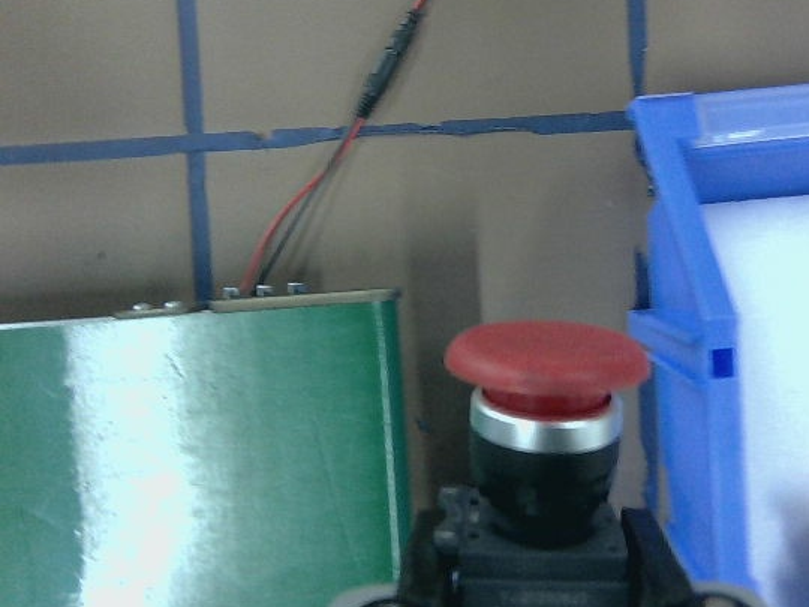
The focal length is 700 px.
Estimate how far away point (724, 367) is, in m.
0.238
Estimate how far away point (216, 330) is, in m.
0.308
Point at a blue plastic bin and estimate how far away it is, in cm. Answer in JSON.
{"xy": [754, 165], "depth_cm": 31.3}
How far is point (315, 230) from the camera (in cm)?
37.5
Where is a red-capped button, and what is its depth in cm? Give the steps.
Pixel: (541, 369)
Edge pixels: (450, 370), (647, 370)
Span in pixels = 647 - 450 = 197 px
True span: about 4.1 cm
Depth = focal length * true span / span in pixels = 700 * 4.1 / 197 = 14.6 cm
